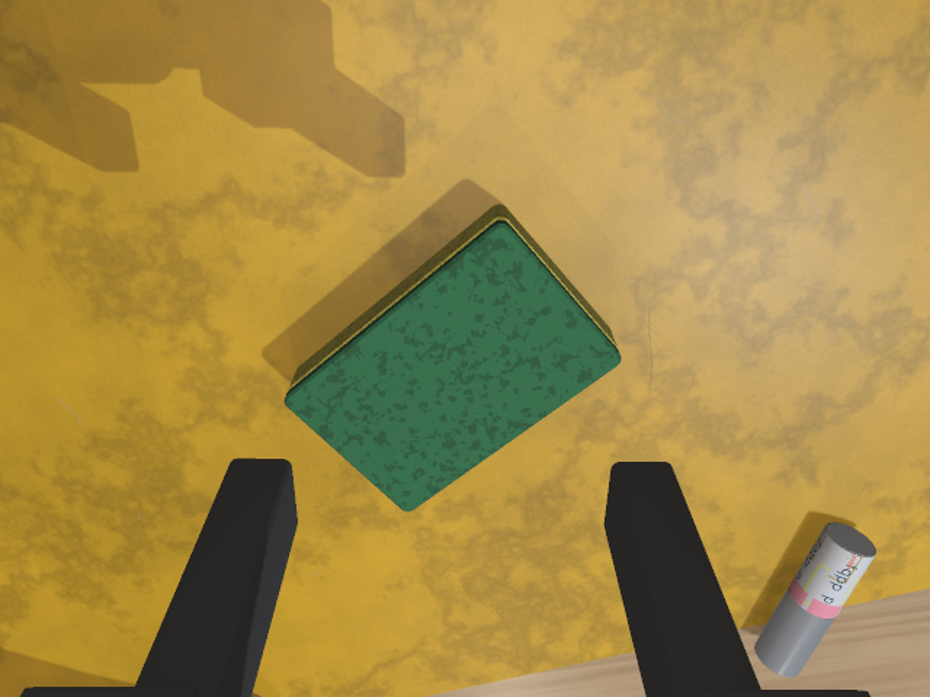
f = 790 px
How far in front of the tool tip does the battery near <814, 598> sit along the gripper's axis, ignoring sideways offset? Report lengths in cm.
10.4 cm

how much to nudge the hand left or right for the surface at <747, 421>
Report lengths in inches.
4.5 in right

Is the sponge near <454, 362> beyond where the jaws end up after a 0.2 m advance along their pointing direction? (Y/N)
N

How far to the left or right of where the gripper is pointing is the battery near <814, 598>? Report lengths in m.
0.148 m right

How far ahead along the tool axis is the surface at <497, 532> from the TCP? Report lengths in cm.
12.4 cm

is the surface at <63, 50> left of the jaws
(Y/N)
Y

